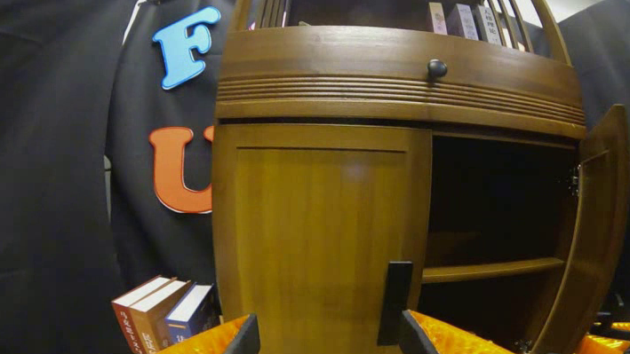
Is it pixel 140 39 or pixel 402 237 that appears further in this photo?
pixel 140 39

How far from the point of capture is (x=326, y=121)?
32.8cm

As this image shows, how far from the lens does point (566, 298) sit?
11.23 inches

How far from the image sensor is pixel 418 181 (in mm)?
325

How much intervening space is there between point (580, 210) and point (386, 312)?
13.64 inches

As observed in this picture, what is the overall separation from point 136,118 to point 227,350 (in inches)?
35.07

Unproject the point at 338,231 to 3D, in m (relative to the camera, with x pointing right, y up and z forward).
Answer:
(0.028, -0.074, 0.334)

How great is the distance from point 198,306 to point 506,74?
627 millimetres

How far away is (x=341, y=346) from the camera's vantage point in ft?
1.132

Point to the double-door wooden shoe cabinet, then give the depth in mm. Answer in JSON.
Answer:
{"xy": [394, 92], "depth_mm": 318}

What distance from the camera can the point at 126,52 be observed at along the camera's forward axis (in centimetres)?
73.2

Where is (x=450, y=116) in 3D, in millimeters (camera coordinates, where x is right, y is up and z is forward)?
(163, 86, 309)

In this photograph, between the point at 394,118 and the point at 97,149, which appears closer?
the point at 394,118

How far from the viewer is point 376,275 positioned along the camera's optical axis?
0.334 meters

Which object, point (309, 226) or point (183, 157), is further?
point (183, 157)

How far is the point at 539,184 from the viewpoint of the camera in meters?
0.410

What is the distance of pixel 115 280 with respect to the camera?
0.672 m

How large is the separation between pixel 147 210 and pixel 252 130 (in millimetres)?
647
